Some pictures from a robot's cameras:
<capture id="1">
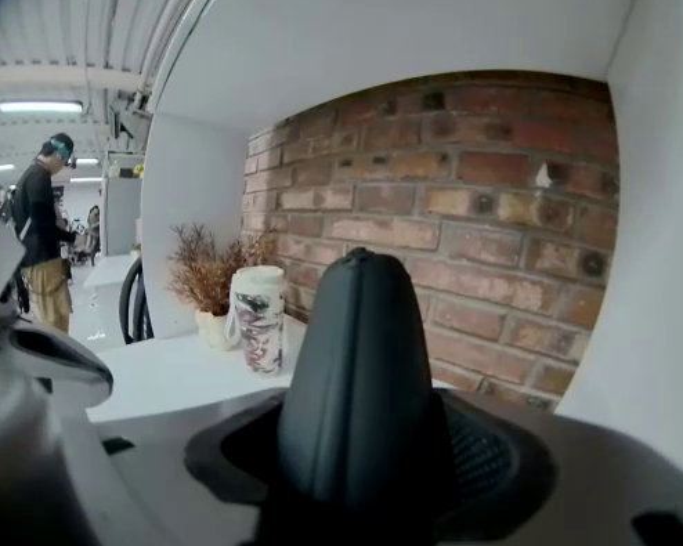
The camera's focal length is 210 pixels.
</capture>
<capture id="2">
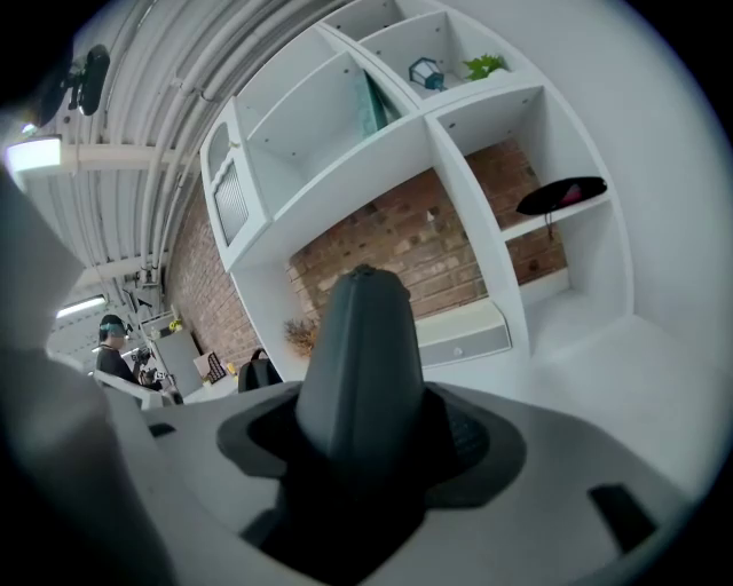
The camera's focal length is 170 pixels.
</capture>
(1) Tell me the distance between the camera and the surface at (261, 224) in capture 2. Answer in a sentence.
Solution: The distance between the lens and the surface at (261, 224) in capture 2 is 0.375 m.
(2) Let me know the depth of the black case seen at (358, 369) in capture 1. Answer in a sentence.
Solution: The camera is separated from the black case seen at (358, 369) in capture 1 by 0.089 m.
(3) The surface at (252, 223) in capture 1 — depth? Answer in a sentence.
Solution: The surface at (252, 223) in capture 1 lies at roughly 0.616 m from the camera.
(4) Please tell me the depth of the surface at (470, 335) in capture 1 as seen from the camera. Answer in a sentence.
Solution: The z-distance from the camera to the surface at (470, 335) in capture 1 is 0.281 m.
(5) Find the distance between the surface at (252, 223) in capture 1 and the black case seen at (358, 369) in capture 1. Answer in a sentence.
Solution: The black case seen at (358, 369) in capture 1 lies at a distance from the surface at (252, 223) in capture 1 of about 0.629 m.
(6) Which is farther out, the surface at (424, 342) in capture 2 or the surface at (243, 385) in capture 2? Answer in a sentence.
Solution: From the camera's viewpoint, the farther of the surface at (424, 342) in capture 2 and the surface at (243, 385) in capture 2 is the surface at (243, 385) in capture 2.
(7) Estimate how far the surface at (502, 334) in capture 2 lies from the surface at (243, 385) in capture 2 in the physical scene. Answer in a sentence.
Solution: As the crow flies, the surface at (243, 385) in capture 2 to the surface at (502, 334) in capture 2 is 0.962 m.
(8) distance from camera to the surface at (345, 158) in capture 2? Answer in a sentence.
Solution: Along the camera's viewing axis, the surface at (345, 158) in capture 2 is 0.284 m out.
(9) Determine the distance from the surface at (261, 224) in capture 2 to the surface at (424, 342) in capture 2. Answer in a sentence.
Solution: distance from the surface at (261, 224) in capture 2 to the surface at (424, 342) in capture 2 is roughly 0.503 m
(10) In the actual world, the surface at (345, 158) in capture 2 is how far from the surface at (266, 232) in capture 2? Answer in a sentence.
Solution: The surface at (345, 158) in capture 2 and the surface at (266, 232) in capture 2 are 0.281 m apart.
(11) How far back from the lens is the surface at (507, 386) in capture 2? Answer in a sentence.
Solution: The depth of the surface at (507, 386) in capture 2 is 0.240 m.
